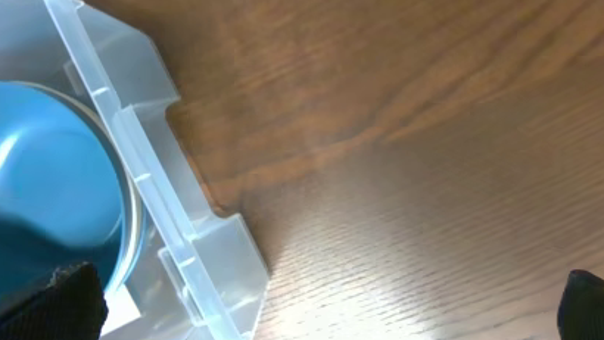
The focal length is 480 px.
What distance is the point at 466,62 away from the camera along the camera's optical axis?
345 millimetres

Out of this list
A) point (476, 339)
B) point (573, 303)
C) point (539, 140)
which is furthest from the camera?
point (476, 339)

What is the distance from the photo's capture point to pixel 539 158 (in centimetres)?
34.6

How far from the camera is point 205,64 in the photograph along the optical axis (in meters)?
0.379

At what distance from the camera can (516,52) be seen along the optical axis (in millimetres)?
337

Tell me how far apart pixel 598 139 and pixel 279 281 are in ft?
0.876

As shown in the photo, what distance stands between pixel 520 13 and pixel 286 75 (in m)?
0.180

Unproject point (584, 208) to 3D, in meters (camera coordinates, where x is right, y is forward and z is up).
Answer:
(0.209, 0.347, -0.029)

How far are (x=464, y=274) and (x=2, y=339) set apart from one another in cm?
34.4

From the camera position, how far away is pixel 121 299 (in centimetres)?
41.4

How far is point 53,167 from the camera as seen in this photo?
373mm

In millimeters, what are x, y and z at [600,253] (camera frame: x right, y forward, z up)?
(222, 350, -63)

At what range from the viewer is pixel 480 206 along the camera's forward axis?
360 mm

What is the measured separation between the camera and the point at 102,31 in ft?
0.938

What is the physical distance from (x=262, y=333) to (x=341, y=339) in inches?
2.53

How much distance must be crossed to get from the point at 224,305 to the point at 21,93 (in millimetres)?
189

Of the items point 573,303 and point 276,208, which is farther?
point 276,208

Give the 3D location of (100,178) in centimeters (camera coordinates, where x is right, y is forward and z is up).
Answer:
(-15.1, 36.9, -0.6)

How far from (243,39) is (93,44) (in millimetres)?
135

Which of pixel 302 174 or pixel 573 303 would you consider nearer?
pixel 573 303

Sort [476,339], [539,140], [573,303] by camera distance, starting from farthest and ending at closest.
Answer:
[476,339] → [539,140] → [573,303]

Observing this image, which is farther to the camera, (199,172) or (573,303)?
(199,172)

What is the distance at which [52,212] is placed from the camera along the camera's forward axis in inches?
15.00
